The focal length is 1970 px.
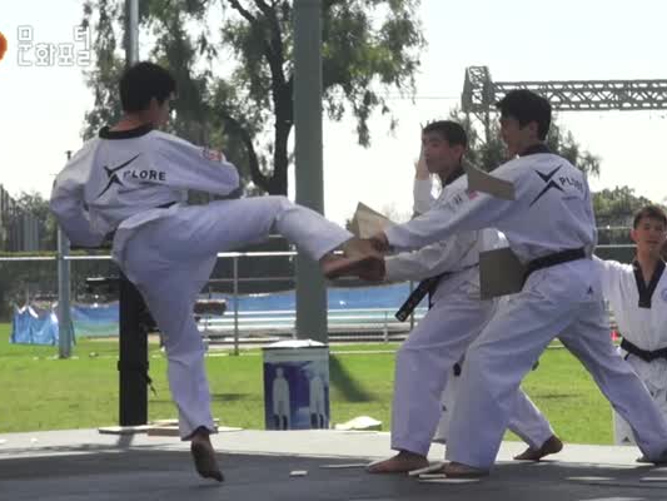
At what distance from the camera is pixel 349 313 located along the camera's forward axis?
134ft

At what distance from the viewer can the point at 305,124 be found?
1484cm

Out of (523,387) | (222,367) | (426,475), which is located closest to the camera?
(426,475)

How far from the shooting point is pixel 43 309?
42782 millimetres

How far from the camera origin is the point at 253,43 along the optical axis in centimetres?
4978

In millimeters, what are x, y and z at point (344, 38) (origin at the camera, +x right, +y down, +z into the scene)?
(288, -5431, 50507)

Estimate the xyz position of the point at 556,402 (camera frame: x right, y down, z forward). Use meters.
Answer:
(2.41, 1.64, 21.26)

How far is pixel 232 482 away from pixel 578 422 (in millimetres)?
9708

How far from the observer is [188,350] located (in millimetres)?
9378

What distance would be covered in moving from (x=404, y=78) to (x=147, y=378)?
125 ft

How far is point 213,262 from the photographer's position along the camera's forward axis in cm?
926

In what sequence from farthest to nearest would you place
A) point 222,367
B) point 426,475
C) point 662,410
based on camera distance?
point 222,367
point 662,410
point 426,475

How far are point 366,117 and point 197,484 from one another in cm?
4218

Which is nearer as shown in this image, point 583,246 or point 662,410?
point 583,246

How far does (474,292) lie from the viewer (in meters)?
9.88

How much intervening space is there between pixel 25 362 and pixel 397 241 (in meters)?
25.1

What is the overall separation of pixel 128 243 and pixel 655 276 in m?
4.57

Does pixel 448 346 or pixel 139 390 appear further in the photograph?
pixel 139 390

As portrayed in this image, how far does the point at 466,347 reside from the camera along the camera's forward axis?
32.9 feet

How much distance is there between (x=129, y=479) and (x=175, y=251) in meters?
1.24

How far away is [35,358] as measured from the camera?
114 feet

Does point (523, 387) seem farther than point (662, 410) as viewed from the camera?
Yes

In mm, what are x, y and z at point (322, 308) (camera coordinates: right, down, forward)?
(-86, 442, 14998)
